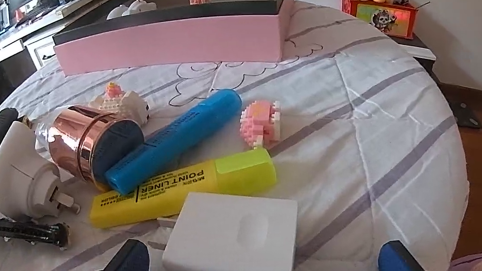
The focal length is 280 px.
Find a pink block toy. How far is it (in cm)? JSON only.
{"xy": [260, 118], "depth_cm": 15.6}
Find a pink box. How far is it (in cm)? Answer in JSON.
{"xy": [245, 21], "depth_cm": 21.8}
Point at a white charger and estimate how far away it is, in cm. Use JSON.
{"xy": [233, 245], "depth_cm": 9.9}
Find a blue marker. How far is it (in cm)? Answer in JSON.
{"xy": [211, 114], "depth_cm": 17.0}
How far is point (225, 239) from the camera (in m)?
0.101
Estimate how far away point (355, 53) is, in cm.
24.6
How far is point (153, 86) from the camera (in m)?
0.228
